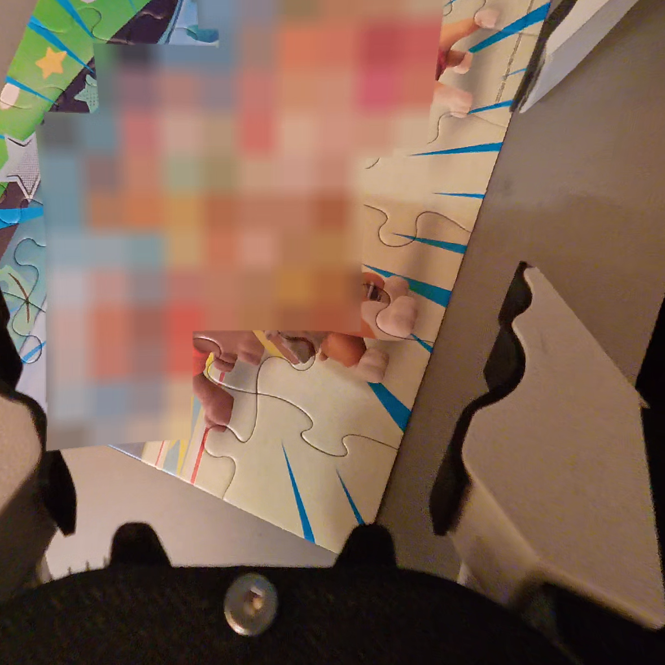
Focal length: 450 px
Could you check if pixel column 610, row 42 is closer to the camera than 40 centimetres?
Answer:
yes
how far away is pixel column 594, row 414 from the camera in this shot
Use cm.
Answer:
approximately 8.9 centimetres
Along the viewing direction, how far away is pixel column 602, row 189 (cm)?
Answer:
approximately 18.7 centimetres
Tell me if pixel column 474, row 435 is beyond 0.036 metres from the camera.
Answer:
yes
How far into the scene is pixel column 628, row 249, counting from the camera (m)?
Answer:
approximately 0.186 metres
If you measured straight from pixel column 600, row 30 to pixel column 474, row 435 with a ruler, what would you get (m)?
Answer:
approximately 0.127 metres
